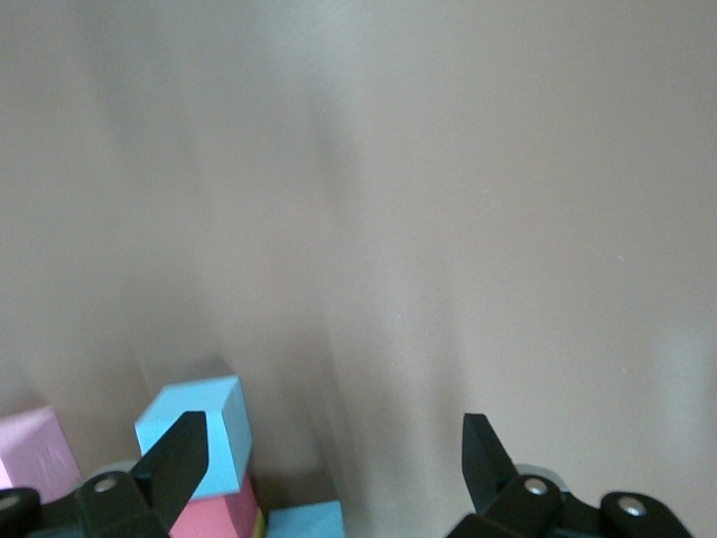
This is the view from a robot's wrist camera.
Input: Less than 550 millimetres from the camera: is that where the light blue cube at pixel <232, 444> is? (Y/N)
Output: Y
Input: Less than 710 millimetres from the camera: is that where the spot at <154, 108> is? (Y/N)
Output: Y
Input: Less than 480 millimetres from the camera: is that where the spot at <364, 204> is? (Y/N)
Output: Y
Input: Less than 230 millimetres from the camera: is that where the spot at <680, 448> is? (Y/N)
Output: N
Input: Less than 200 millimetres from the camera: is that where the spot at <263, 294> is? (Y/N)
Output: N
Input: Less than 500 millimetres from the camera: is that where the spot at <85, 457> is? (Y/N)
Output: Y
